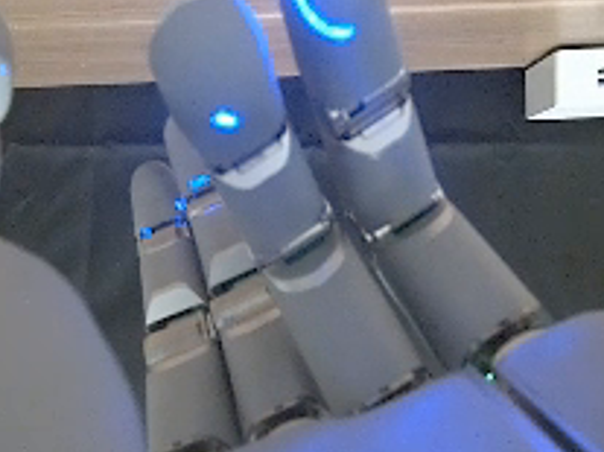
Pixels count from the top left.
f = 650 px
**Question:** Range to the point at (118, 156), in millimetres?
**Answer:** Around 608 millimetres.

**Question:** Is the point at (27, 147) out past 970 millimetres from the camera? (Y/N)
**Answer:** N

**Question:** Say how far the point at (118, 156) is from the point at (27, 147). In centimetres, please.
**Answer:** They're about 9 centimetres apart.

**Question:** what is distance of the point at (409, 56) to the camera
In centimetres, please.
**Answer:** About 56 centimetres.

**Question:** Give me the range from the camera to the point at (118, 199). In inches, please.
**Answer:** Looks like 24 inches.

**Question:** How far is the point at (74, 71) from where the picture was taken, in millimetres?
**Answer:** Approximately 554 millimetres.

